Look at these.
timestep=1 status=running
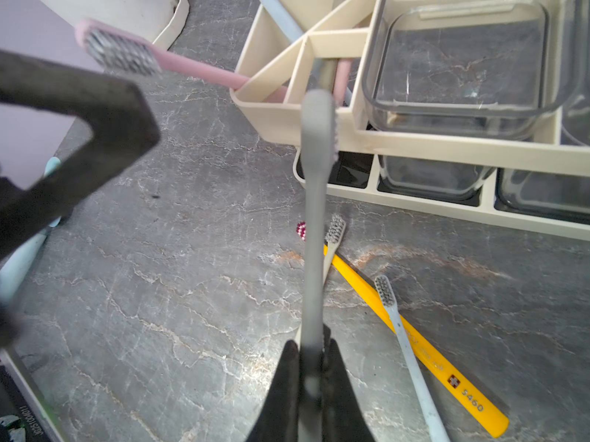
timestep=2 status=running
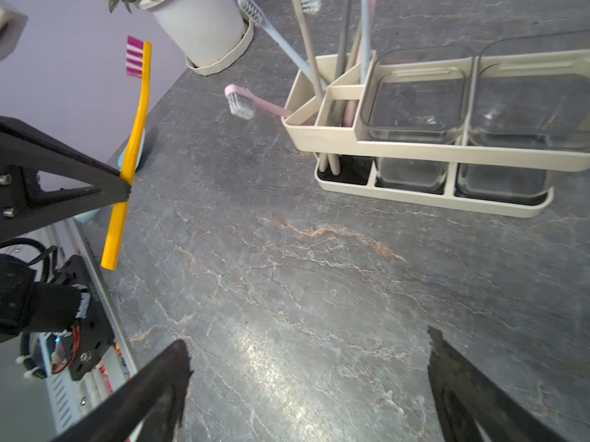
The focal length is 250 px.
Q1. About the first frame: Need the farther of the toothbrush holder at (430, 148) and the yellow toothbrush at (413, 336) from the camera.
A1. The more distant is the yellow toothbrush.

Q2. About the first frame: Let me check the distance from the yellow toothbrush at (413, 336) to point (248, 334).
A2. 13.3 cm

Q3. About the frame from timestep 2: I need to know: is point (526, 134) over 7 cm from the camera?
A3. Yep.

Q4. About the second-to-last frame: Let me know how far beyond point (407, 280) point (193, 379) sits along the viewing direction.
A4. Something like 4.3 cm.

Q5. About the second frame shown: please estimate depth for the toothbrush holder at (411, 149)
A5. About 19.2 cm from the camera.

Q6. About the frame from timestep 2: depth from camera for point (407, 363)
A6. I'd say 22.2 cm.

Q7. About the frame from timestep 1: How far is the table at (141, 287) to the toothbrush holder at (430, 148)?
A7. ~29.6 cm

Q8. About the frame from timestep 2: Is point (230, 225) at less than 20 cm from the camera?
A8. Nope.

